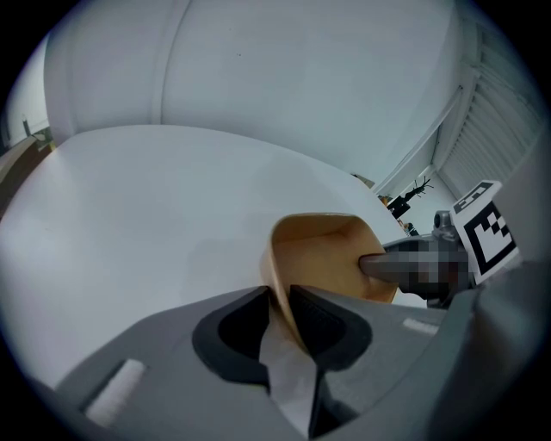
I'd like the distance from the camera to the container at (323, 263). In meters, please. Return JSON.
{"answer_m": 0.144}
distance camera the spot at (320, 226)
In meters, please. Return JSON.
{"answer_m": 0.147}
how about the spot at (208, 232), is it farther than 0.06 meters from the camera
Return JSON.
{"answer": true}
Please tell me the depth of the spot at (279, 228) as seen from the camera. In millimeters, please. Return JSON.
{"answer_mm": 123}
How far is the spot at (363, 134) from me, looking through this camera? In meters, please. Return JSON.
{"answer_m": 0.541}
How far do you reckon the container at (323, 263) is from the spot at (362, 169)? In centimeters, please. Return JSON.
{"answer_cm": 99.3}
